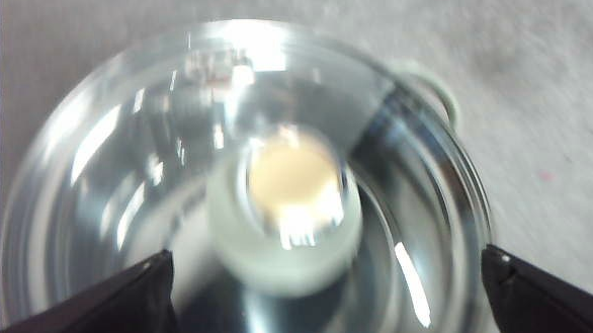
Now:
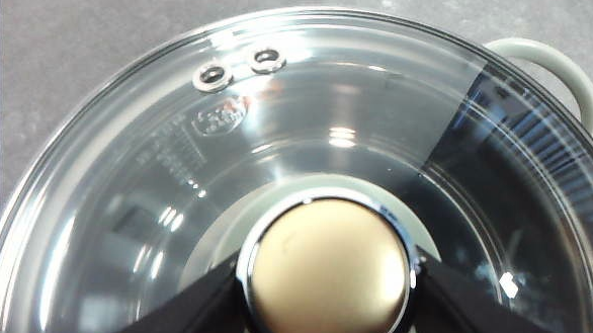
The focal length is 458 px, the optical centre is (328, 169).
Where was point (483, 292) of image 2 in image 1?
on the gripper
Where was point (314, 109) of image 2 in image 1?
[265, 100]
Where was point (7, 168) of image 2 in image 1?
out of view
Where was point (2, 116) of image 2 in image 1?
out of view
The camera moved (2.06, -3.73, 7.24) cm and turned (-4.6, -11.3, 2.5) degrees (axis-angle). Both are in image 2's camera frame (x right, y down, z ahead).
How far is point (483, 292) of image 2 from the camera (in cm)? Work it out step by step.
Match in image 1: it moves with the camera, so can't triangulate
Estimated depth ≈ 10.1 cm
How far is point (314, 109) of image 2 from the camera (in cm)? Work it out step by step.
Match in image 1: (265, 100)
Lens distortion: small
With the camera's turn undone = (265, 100) rotated by (4.6, 11.3, -2.5) degrees = (352, 63)
Parallax in y = 63 - 109 = -46 px
Pixels from centre = 63 - 169 = -106 px
Depth = (focal length · move down - pixels from centre · move ahead) / parallax = (458 · (-3.73) - (-106) · 7.24) / (-46) = (-1708.34 - (-767.44)) / (-46) = -940.9 / (-46) = 20.5 cm
